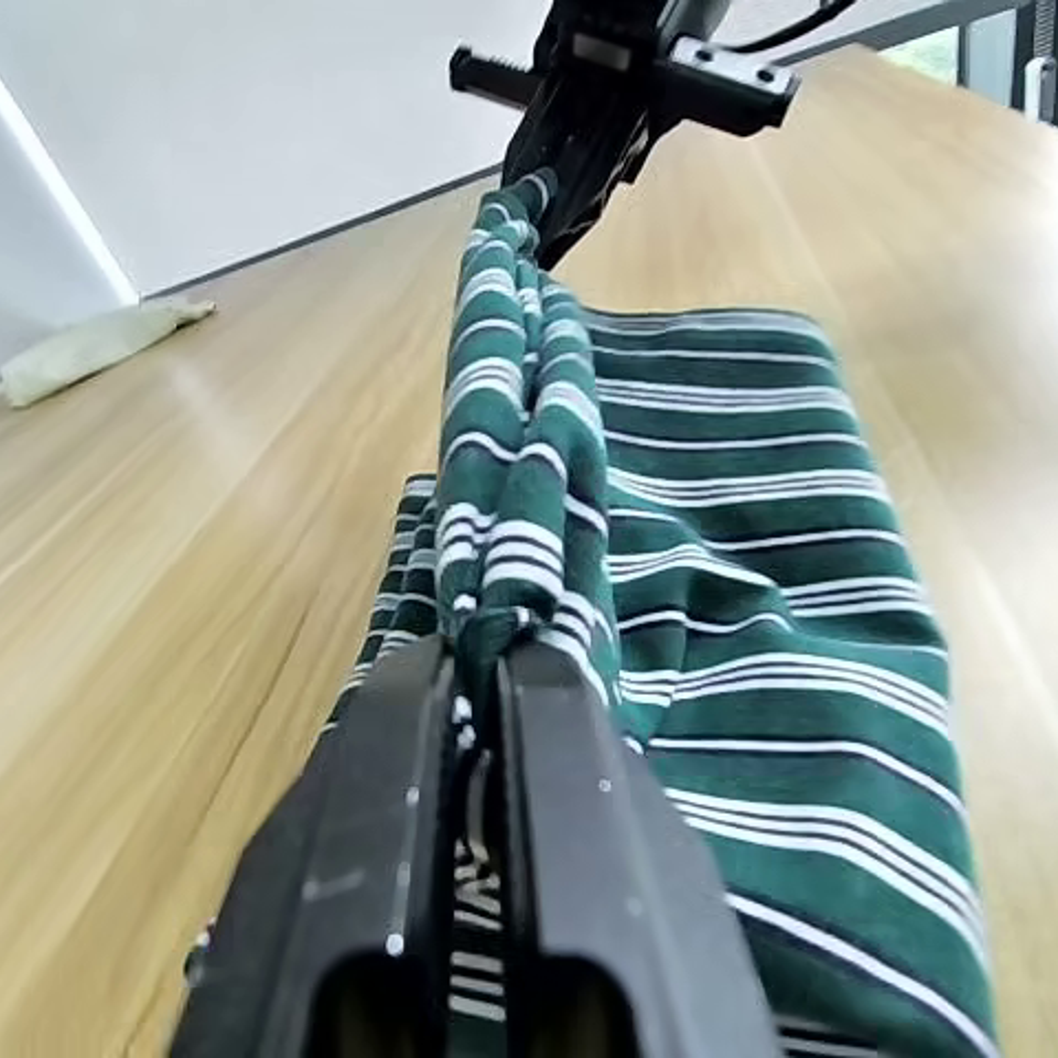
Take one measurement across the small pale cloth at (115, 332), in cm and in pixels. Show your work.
True span ≈ 18.9 cm
Edge pixels: (0, 391), (181, 300)
Span in pixels = sqrt((181 - 0)^2 + (391 - 300)^2) = 203 px
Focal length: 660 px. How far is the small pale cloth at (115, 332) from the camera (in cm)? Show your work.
Distance from the camera = focal length * true span / span in pixels = 660 * 18.9 / 203 = 61.4 cm
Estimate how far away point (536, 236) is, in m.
0.21
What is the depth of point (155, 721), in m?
0.22
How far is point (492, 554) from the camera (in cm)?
9.6
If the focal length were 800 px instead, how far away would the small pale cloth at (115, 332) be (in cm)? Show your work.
Distance from the camera = focal length * true span / span in pixels = 800 * 18.9 / 203 = 74.5 cm
